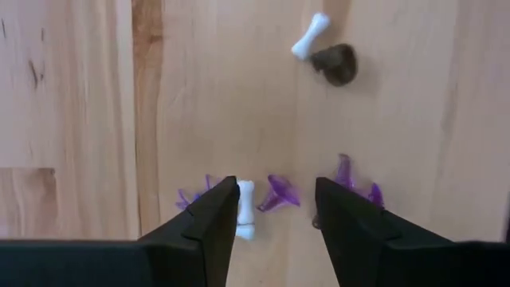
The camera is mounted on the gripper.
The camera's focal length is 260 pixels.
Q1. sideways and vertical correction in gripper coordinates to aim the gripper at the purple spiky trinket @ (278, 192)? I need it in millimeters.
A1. Right: 2 millimeters, then down: 22 millimeters.

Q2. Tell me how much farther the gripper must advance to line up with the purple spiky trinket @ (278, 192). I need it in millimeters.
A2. Roughly 36 millimeters.

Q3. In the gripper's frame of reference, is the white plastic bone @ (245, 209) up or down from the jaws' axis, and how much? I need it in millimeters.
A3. Down: 29 millimeters.

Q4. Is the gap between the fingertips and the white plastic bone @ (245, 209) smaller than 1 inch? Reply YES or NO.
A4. NO.

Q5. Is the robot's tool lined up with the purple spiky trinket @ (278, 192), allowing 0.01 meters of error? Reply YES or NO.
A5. NO.

